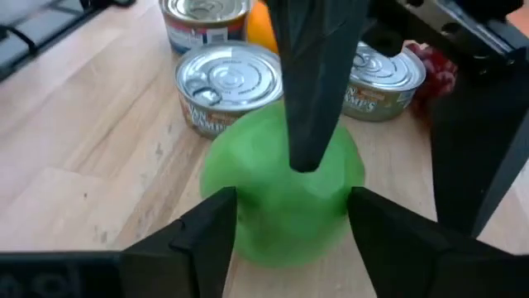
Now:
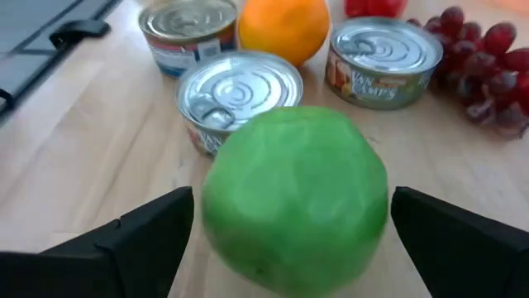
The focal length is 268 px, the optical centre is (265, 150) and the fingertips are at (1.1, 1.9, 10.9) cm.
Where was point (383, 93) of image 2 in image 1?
[363, 104]
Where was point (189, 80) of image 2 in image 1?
[191, 59]
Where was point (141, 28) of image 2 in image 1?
[160, 6]
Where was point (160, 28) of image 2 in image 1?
[178, 9]
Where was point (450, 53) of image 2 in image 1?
[432, 81]
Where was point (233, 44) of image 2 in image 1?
[241, 35]
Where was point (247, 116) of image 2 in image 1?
[233, 99]
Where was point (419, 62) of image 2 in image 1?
[402, 82]
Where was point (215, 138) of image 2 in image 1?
[201, 113]
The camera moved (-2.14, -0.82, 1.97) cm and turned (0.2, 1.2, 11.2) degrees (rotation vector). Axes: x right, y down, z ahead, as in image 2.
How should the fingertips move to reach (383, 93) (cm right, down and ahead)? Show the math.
Match in image 1: (363, 104)
Lens distortion: small
Without the rotation = (363, 104) rotated by (-0.2, -1.2, -11.2) degrees = (346, 88)
Disparity in x = 346 - 383 = -37 px
Pixels from centre = 346 - 265 = 81 px
Depth = (focal length * move right - pixels from centre * move ahead) / disparity = (268 * (-2.14) - 81 * 1.97) / (-37) = (-573.52 - 159.57) / (-37) = -733.09 / (-37) = 19.8 cm
Right of the camera = (x - centre x) * depth / focal length = (383 - 265) * 19.8 / 268 = 8.7 cm
Down from the camera = (y - centre y) * depth / focal length = (93 - 150) * 19.8 / 268 = -4.2 cm
Offset = (right, down, depth) - fingertips = (8.7, -4.2, 19.8) - (1.1, 1.9, 10.9) = (7.6, -6.1, 8.9) cm
Between the fingers? no
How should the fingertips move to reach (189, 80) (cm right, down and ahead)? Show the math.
Match in image 1: (191, 59)
Lens distortion: small
Without the rotation = (191, 59) rotated by (-0.2, -1.2, -11.2) degrees = (169, 76)
Disparity in x = 169 - 189 = -20 px
Pixels from centre = 169 - 265 = -96 px
Depth = (focal length * move right - pixels from centre * move ahead) / disparity = (268 * (-2.14) - (-96) * 1.97) / (-20) = (-573.52 - (-189.12)) / (-20) = -384.4 / (-20) = 19.2 cm
Right of the camera = (x - centre x) * depth / focal length = (189 - 265) * 19.2 / 268 = -5.4 cm
Down from the camera = (y - centre y) * depth / focal length = (80 - 150) * 19.2 / 268 = -5.0 cm
Offset = (right, down, depth) - fingertips = (-5.4, -5.0, 19.2) - (1.1, 1.9, 10.9) = (-6.5, -6.9, 8.3) cm
Between the fingers? no
